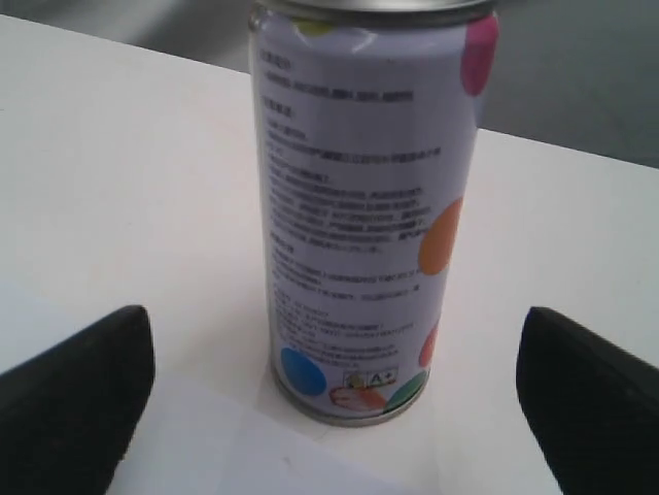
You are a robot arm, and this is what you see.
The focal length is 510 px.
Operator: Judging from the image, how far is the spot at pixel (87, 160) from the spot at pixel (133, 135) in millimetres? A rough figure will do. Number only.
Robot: 39
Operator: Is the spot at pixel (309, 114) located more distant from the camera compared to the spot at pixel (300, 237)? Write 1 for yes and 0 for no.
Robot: 0
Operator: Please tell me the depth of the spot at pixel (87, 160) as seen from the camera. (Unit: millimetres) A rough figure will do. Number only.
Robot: 311
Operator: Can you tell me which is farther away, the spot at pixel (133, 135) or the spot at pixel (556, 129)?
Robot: spot at pixel (556, 129)
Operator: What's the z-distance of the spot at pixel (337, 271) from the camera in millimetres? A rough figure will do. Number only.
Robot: 133
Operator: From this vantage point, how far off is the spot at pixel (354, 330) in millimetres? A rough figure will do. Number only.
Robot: 144
